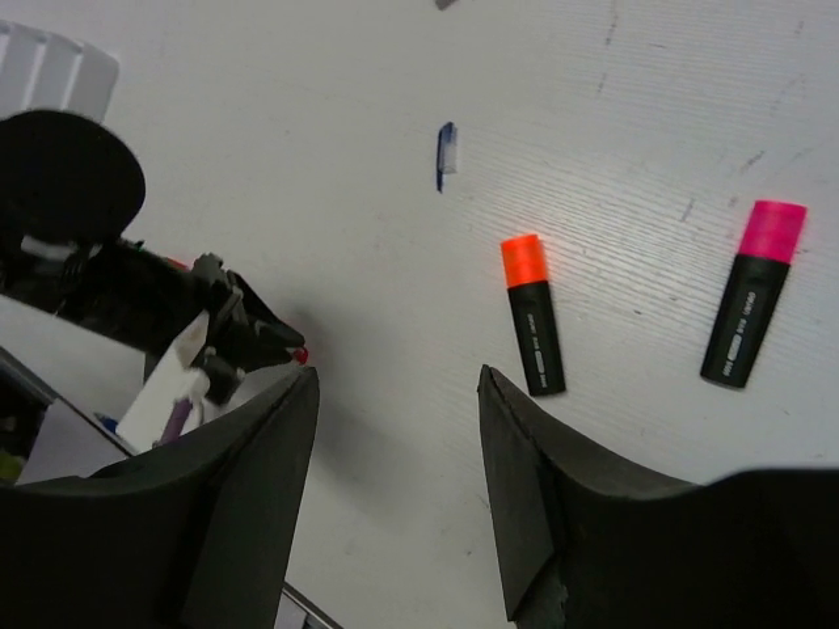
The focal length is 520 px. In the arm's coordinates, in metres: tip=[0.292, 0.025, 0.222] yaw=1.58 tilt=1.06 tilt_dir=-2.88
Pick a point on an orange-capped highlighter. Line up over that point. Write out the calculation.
Orange-capped highlighter: pixel (528, 288)
Spot straight below the gripper: (537, 383)
Error right in the image: about -0.003 m
Error up in the image: about 0.061 m
Image right, in the arm's axes = (cos(yaw), sin(yaw)) = (cos(1.58), sin(1.58)) = (-0.009, 1.000)
Image up, in the arm's axes = (-sin(yaw), cos(yaw)) = (-1.000, -0.009)
Move = error right * image right + error up * image up = -0.003 * (-0.009, 1.000) + 0.061 * (-1.000, -0.009) = (-0.061, -0.004) m
New position = tip + move = (0.292, 0.025) + (-0.061, -0.004) = (0.231, 0.021) m
Length of the move = sqrt((-0.061)^2 + (-0.004)^2) = 0.061 m
Lined up before moving (within 0.02 m)? 0.061 >= 0.02, so no
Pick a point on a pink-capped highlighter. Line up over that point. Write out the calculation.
Pink-capped highlighter: pixel (776, 223)
Spot straight below the gripper: (537, 383)
Error right in the image: about 0.135 m
Error up in the image: about 0.089 m
Image right, in the arm's axes = (cos(yaw), sin(yaw)) = (cos(1.58), sin(1.58)) = (-0.009, 1.000)
Image up, in the arm's axes = (-sin(yaw), cos(yaw)) = (-1.000, -0.009)
Move = error right * image right + error up * image up = 0.135 * (-0.009, 1.000) + 0.089 * (-1.000, -0.009) = (-0.090, 0.134) m
New position = tip + move = (0.292, 0.025) + (-0.090, 0.134) = (0.202, 0.159) m
Length of the move = sqrt((-0.090)^2 + 0.134^2) = 0.161 m
Lined up before moving (within 0.02 m)? 0.161 >= 0.02, so no
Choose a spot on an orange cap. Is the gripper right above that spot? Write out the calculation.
Orange cap: pixel (522, 252)
Spot straight below the gripper: (537, 383)
Error right in the image: about -0.007 m
Error up in the image: about 0.086 m
Image right, in the arm's axes = (cos(yaw), sin(yaw)) = (cos(1.58), sin(1.58)) = (-0.009, 1.000)
Image up, in the arm's axes = (-sin(yaw), cos(yaw)) = (-1.000, -0.009)
Move = error right * image right + error up * image up = -0.007 * (-0.009, 1.000) + 0.086 * (-1.000, -0.009) = (-0.086, -0.008) m
New position = tip + move = (0.292, 0.025) + (-0.086, -0.008) = (0.206, 0.017) m
Length of the move = sqrt((-0.086)^2 + (-0.008)^2) = 0.086 m
Lined up (within 0.02 m)? 0.086 >= 0.02, so no
